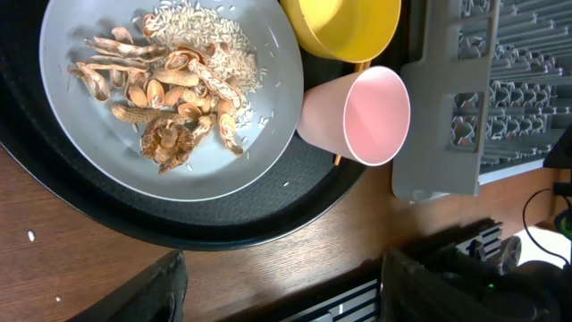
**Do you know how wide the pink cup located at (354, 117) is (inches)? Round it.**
4 inches.

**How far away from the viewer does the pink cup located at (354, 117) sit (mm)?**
289 millimeters.

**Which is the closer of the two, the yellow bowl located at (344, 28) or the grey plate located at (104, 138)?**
The grey plate.

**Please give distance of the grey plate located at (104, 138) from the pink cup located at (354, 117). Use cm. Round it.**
21 centimeters.

